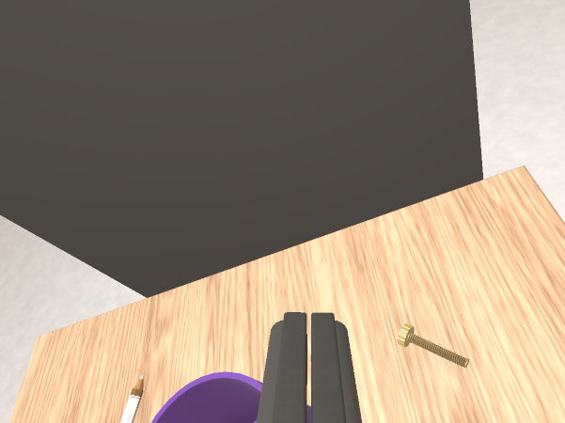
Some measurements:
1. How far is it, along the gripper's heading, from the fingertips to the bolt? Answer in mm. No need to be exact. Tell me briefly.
Something like 108 millimetres.
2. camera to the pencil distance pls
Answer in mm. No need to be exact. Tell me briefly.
The pencil sits about 299 millimetres away.
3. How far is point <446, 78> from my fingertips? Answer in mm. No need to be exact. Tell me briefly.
The fingertips are 334 millimetres from point <446, 78>.
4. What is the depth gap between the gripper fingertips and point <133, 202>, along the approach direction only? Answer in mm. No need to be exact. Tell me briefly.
Estimated 331 millimetres.
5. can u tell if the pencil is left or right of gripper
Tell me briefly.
Left!
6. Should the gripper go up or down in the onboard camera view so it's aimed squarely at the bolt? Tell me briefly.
Camera frame says down.
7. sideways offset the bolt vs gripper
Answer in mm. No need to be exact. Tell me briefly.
For the bolt: 76 millimetres to the right.
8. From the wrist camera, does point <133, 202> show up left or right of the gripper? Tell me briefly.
That's left.
